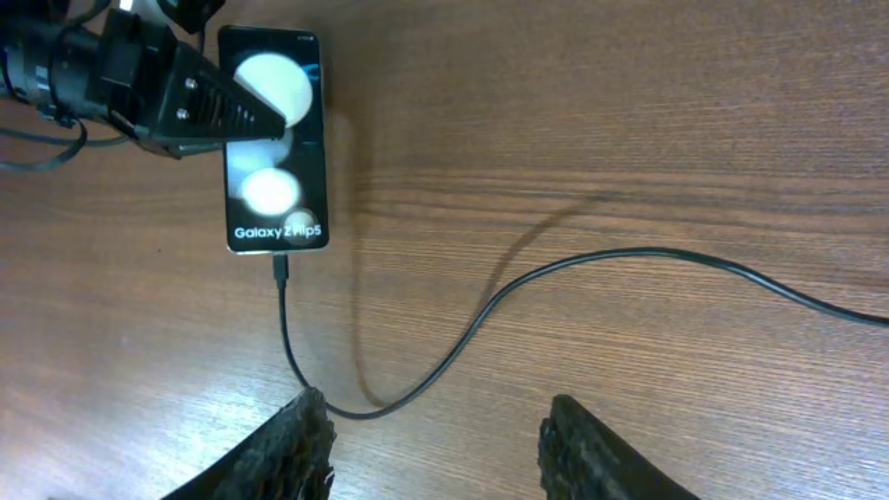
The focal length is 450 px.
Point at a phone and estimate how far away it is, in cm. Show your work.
Position in the image: (275, 171)
Endpoints: (269, 29), (278, 252)
Size in the image = √((278 − 269)² + (252 − 29)²) = 223 px
Physical size ≈ 16.9 cm
Depth = focal length × physical size / size in the image = 450 × 16.9 / 223 = 34.1 cm
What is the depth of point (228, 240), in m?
0.323
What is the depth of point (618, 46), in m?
0.280
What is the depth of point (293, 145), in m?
0.335
